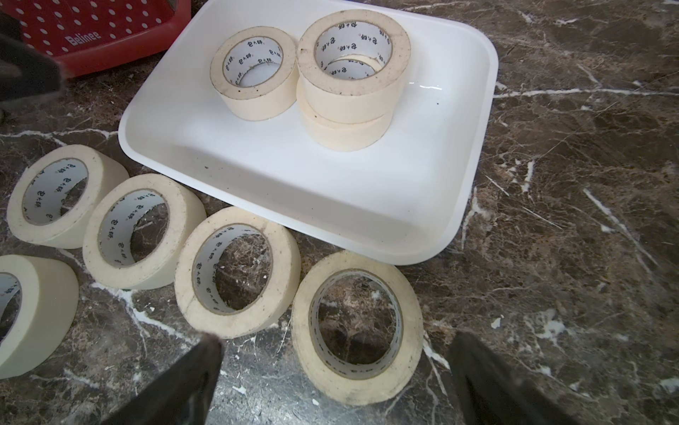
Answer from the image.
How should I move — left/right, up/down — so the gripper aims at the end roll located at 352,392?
right 1.0 centimeters, down 11.4 centimeters
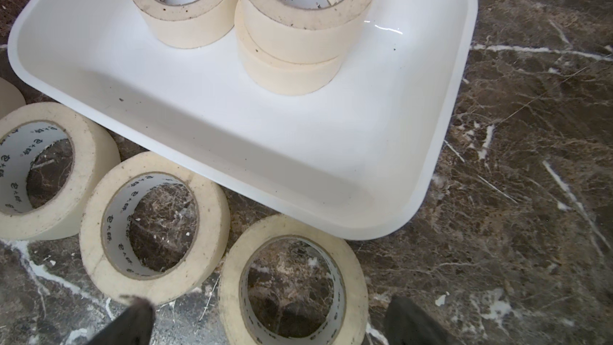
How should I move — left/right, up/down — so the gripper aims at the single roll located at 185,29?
left 9.1 centimeters, up 10.0 centimeters
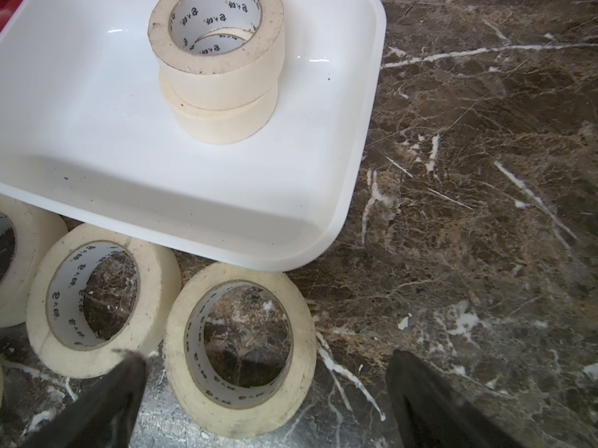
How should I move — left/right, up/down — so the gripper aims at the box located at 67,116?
left 24.0 centimeters, up 6.0 centimeters
